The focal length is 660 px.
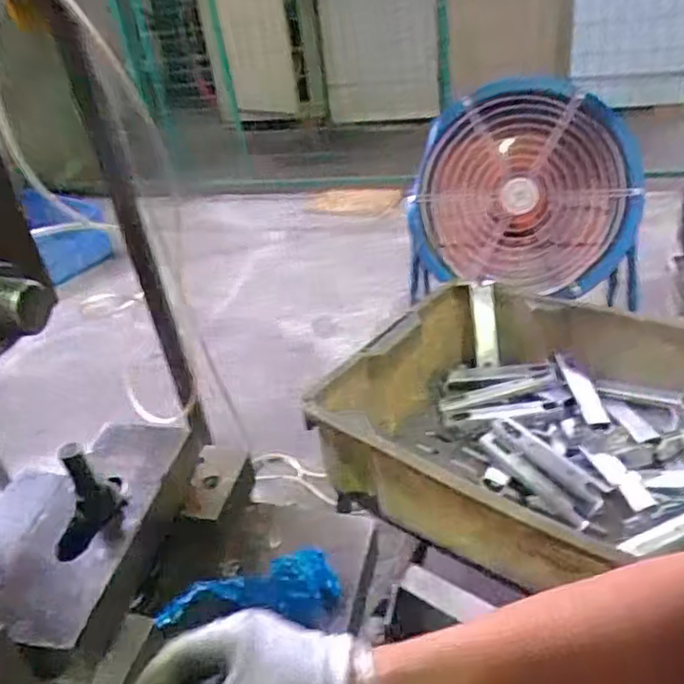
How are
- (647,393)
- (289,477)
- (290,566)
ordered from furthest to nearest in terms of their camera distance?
(289,477), (647,393), (290,566)

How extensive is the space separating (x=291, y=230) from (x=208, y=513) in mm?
2336

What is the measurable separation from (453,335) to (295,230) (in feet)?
6.174

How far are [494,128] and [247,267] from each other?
5.467ft

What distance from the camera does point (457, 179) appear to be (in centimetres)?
134.1

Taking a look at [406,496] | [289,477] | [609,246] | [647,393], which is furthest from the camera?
[289,477]

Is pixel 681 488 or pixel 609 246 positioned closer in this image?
pixel 681 488

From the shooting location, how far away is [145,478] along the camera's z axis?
0.521 meters

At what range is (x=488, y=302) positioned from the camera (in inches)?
38.20

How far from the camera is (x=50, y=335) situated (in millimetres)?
2263

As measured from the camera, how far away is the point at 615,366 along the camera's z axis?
0.930 meters

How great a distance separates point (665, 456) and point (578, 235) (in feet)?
2.188

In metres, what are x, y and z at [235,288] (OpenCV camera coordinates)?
(-0.428, -0.213, 2.658)

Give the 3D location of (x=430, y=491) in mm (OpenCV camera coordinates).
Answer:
(96, 163, 720)

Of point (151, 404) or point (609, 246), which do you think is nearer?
point (609, 246)

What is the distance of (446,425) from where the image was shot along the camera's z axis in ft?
3.037

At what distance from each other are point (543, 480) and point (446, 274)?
68.7 cm

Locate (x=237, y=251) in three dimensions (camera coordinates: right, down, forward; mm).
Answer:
(-456, -393, 2883)

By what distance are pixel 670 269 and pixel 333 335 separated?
41.62 inches

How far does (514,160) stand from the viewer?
1339 millimetres

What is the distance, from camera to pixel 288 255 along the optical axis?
278.9 cm

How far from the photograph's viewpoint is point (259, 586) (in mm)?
543

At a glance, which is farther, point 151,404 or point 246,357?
point 151,404
